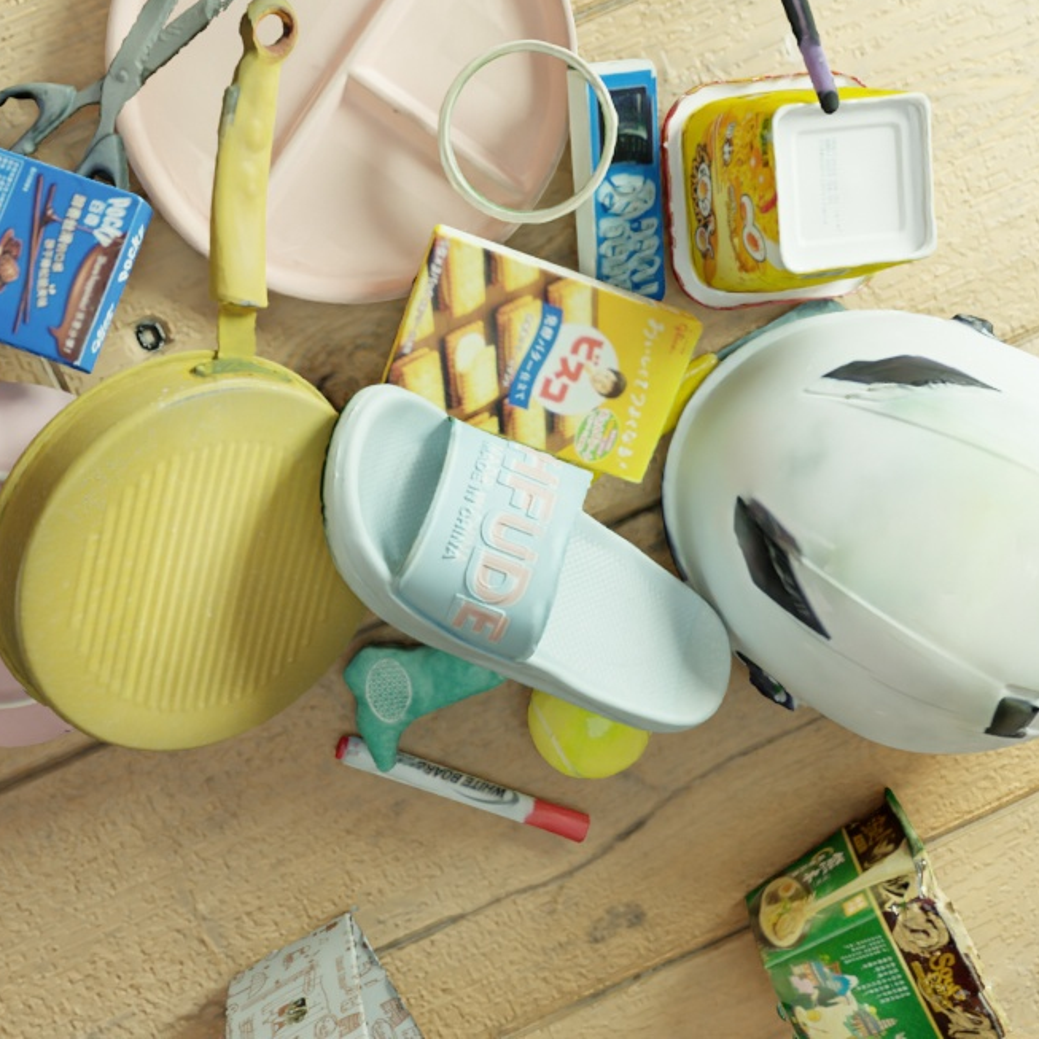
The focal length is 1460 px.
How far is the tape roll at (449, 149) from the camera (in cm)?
70.3
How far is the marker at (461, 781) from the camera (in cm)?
79.0
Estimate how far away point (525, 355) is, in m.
0.705
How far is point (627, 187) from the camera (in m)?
0.724
